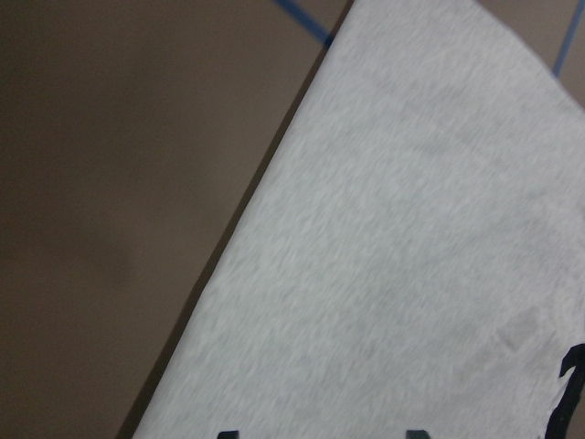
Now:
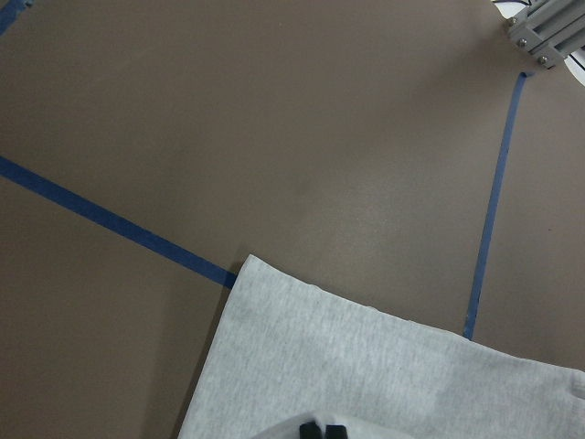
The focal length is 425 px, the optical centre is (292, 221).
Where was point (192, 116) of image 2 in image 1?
out of view
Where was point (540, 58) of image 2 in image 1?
out of view
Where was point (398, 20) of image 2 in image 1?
out of view
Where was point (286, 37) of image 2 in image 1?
out of view
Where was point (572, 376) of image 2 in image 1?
out of view
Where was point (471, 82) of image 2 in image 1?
out of view
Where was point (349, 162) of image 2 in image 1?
out of view
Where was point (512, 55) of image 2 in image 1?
out of view
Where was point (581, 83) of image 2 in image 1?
out of view
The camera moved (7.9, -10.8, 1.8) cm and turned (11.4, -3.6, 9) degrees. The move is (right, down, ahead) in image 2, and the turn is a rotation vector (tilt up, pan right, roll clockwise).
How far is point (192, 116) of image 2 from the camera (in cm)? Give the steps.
Match in image 1: out of view, so can't triangulate
Estimated depth ≈ 30.2 cm
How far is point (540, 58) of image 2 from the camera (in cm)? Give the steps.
Match in image 1: out of view, so can't triangulate
Estimated depth ≈ 46.7 cm
